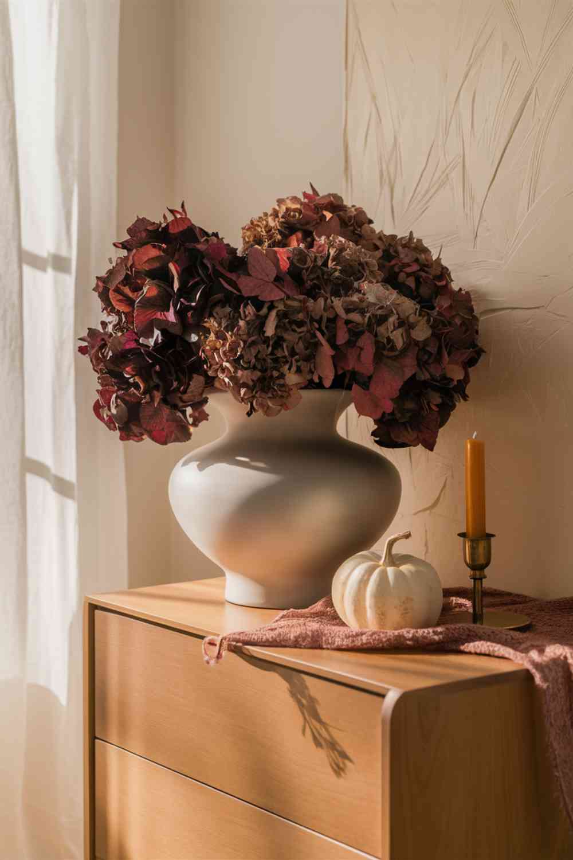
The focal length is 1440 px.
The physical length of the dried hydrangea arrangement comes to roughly 0.5 m.
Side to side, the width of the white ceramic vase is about 0.3 m.
